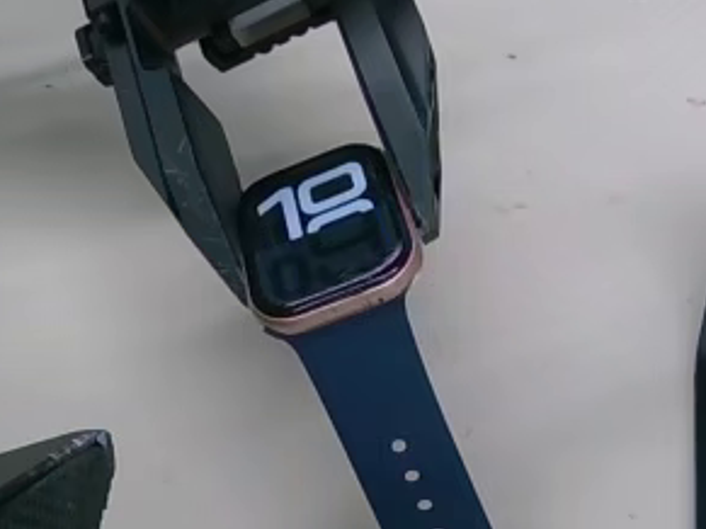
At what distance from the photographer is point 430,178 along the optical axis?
0.616 ft

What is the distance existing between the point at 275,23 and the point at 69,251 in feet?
0.361

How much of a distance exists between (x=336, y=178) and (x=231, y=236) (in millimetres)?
24

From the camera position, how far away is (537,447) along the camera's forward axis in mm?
260

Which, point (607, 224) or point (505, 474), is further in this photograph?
point (607, 224)

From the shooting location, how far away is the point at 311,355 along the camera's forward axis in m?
0.177

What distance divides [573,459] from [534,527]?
0.026 m

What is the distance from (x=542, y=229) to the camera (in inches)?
12.49

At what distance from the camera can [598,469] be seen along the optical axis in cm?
25.7

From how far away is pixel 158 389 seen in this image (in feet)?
0.859

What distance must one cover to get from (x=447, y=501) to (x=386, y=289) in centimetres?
4.3

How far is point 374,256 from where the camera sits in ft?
0.582

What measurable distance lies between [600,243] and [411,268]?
0.156m

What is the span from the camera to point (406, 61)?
193mm

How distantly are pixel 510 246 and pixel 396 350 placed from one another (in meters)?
0.143

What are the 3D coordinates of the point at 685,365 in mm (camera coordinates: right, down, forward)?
(100, 31, 285)

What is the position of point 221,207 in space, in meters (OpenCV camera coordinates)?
(-0.027, -0.011, 0.197)

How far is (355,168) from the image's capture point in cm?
19.0

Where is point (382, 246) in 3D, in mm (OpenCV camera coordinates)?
(6, -3, 178)
